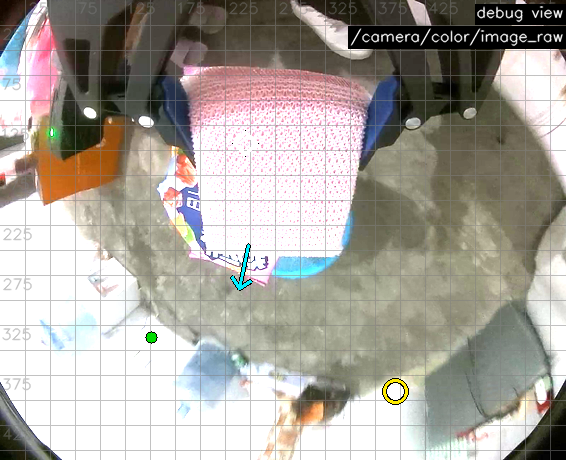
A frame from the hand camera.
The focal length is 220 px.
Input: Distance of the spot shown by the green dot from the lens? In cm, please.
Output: 101.4 cm
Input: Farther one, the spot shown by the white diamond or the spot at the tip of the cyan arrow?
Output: the spot at the tip of the cyan arrow
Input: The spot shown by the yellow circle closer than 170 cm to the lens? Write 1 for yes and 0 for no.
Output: 1
